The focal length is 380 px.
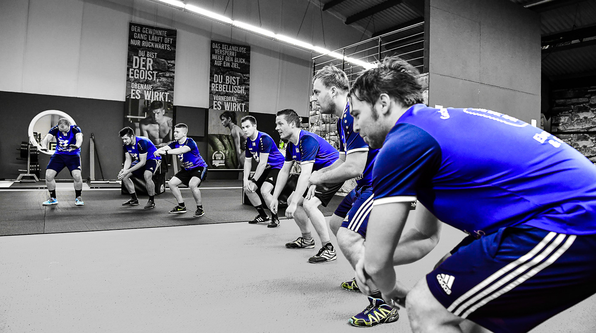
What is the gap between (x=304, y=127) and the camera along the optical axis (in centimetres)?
1168

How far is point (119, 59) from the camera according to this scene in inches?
503

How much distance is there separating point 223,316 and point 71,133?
20.0 ft

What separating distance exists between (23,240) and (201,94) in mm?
10598

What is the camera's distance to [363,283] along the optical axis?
1184mm

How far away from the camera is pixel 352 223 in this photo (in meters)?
2.13

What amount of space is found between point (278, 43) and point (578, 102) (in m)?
12.3

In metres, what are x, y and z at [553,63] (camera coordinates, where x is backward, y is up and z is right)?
(-14.63, 4.00, 9.92)

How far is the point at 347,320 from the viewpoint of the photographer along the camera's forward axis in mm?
2301

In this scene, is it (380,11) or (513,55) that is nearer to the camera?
(513,55)

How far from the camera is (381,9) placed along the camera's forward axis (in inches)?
552

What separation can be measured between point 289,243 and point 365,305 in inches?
69.6

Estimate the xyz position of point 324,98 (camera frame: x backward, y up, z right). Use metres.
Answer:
(-2.81, 0.50, 0.20)

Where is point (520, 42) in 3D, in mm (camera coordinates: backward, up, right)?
(-9266, 3036, 5454)

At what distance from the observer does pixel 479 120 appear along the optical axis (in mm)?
1089

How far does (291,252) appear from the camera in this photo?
13.1ft

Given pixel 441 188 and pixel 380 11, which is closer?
pixel 441 188

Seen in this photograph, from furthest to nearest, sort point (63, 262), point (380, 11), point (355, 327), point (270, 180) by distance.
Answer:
point (380, 11) → point (270, 180) → point (63, 262) → point (355, 327)

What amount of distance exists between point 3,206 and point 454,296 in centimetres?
784

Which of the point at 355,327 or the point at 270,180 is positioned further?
the point at 270,180

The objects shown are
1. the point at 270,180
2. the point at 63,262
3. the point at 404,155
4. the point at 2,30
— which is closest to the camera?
the point at 404,155

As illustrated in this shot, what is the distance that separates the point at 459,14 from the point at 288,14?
8.46 m

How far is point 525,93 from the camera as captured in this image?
934 centimetres
